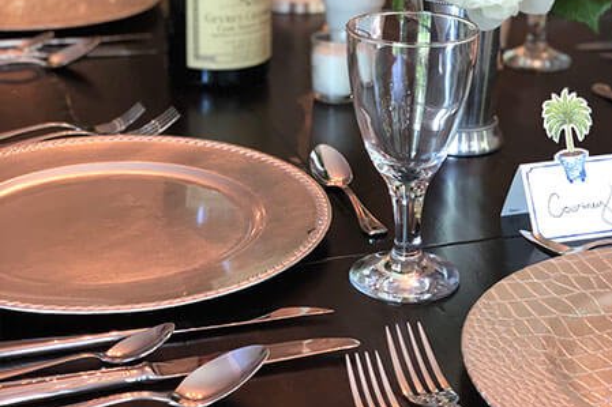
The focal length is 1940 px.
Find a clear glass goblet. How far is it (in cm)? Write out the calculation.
Location: (409, 135)
Opposite edges: (404, 301), (412, 12)
Span in the image = sqrt((412 - 404)^2 + (301 - 12)^2) = 289 px
Physical span: about 18.1 cm
Distance = focal length * physical span / span in the image = 1940 * 18.1 / 289 = 121.5 cm
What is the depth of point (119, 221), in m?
1.289
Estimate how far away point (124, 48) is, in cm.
170.9
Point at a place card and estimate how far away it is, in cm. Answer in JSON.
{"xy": [575, 199], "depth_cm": 131.1}
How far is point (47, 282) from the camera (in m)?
1.203
